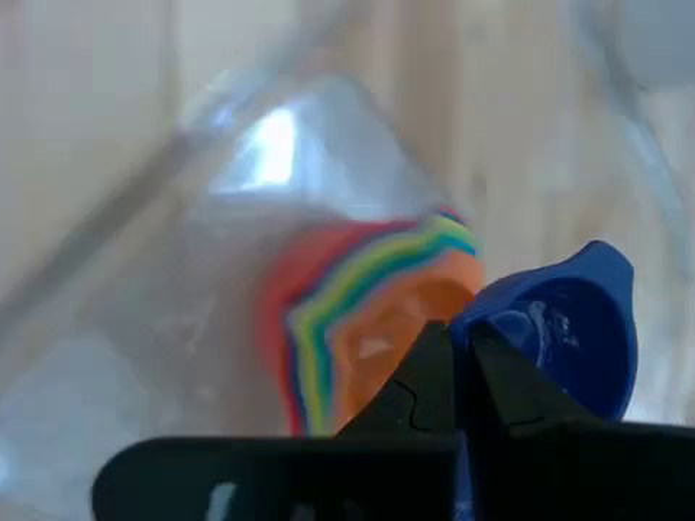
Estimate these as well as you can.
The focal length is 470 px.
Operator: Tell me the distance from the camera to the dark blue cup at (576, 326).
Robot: 12.1 centimeters.
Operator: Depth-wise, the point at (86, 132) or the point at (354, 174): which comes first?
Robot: The point at (86, 132).
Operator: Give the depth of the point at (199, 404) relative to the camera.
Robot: 19.4 centimeters.
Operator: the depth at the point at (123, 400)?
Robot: 18.1 centimeters.
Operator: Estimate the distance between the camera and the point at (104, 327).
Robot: 17.5 centimeters.
